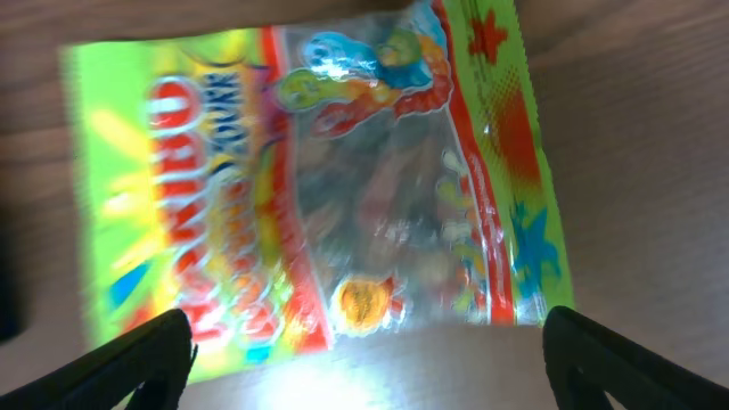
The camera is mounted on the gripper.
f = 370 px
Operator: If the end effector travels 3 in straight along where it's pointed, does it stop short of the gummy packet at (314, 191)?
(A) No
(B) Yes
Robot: (A) No
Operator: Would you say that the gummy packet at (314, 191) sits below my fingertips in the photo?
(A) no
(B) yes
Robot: (A) no
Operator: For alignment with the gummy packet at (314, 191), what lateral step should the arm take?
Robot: Left 1.8 cm.
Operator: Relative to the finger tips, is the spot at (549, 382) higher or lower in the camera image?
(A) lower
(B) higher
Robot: (A) lower
